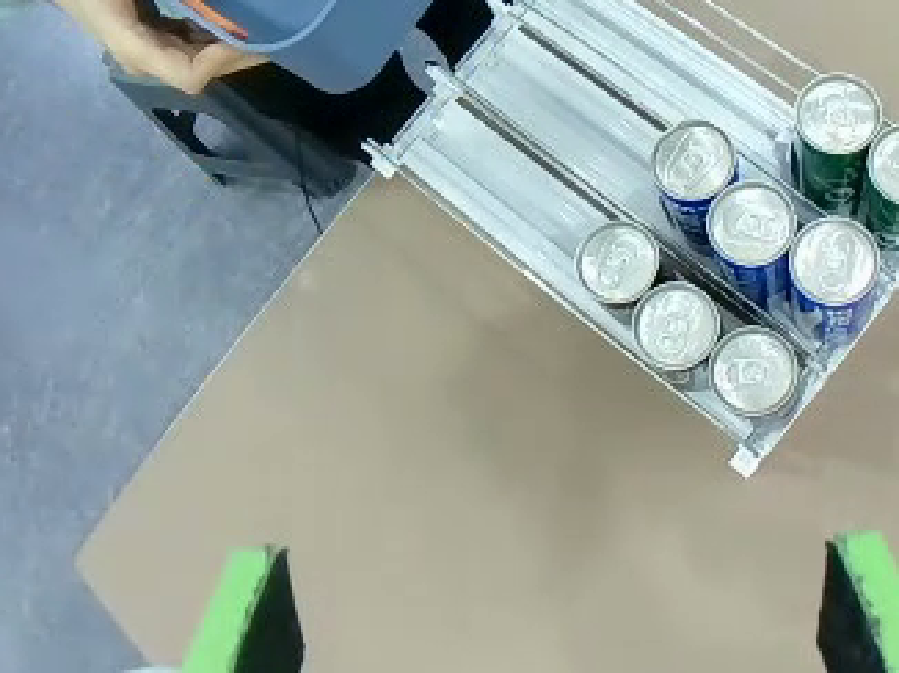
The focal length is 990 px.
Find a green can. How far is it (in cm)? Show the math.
Position in the image: (836, 106)
Edge pixels: (795, 132), (867, 152)
Size in pixels = sqrt((867 - 795)**2 + (152 - 132)**2) = 75 px
True size ~ 4.4 cm
Depth = focal length * true size / size in pixels = 990 * 4.4 / 75 = 58.1 cm
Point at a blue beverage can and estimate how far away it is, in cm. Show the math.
Position in the image: (751, 216)
Edge pixels: (710, 245), (790, 245)
Size in pixels = 790 - 710 = 80 px
True size ~ 4.6 cm
Depth = focal length * true size / size in pixels = 990 * 4.6 / 80 = 56.9 cm
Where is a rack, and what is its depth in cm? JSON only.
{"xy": [530, 144], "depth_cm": 75.8}
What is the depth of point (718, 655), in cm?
63.6
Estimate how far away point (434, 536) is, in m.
0.700
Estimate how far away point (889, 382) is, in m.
0.657
